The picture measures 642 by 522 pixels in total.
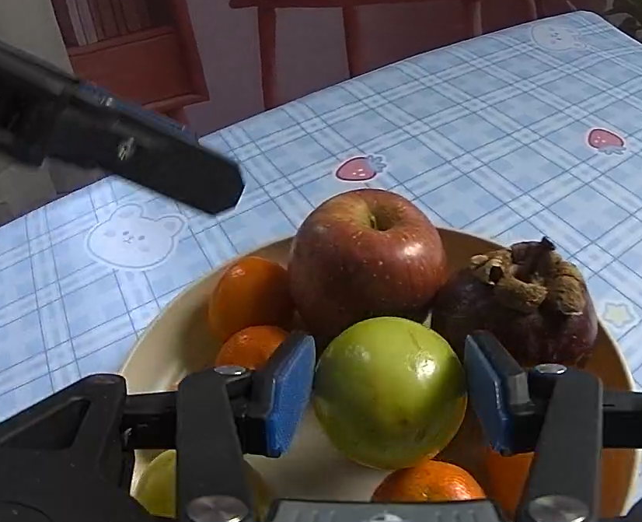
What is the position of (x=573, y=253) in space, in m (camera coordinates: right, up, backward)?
(0.123, 0.002, -0.266)

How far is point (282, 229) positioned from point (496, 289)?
0.151 meters

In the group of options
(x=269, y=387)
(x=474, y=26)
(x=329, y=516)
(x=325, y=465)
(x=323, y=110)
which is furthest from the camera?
(x=474, y=26)

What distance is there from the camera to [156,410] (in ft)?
0.297

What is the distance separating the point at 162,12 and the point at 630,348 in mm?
747

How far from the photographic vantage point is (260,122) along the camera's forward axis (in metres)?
0.396

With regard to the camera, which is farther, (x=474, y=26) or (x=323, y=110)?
(x=474, y=26)

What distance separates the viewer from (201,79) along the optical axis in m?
0.824

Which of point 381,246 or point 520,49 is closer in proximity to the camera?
point 381,246

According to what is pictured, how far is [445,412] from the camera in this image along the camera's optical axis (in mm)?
129

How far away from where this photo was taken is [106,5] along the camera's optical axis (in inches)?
28.86

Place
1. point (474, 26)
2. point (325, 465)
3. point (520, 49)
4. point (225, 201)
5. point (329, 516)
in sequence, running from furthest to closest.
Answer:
point (474, 26) → point (520, 49) → point (325, 465) → point (225, 201) → point (329, 516)

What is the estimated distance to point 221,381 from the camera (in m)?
0.095

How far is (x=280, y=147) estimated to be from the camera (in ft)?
1.205

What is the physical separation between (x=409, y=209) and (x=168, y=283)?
0.445 feet

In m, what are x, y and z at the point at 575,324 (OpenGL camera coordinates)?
(0.082, -0.022, -0.177)

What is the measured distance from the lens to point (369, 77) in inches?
16.80

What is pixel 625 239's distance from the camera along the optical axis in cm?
26.6

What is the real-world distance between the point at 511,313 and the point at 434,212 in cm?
12.8

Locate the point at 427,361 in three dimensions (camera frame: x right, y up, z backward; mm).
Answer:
(24, -23, -130)

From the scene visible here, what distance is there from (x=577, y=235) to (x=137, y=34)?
70.8 cm
